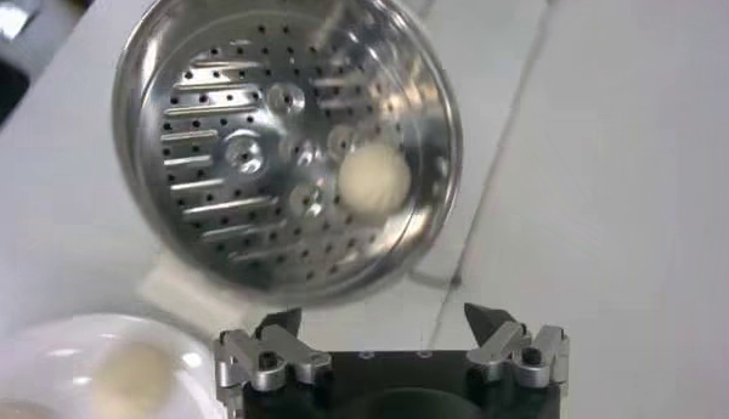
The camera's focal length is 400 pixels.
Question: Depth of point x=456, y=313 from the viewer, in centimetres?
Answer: It's 60.2 centimetres away.

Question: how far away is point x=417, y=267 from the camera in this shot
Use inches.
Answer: 23.3 inches, roughly.

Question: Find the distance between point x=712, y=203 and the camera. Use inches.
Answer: Roughly 32.6 inches.

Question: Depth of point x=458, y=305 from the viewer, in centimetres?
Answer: Approximately 60.6 centimetres.

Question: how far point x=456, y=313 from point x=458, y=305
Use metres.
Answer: I get 0.014 metres.

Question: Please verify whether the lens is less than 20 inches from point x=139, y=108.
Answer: Yes.

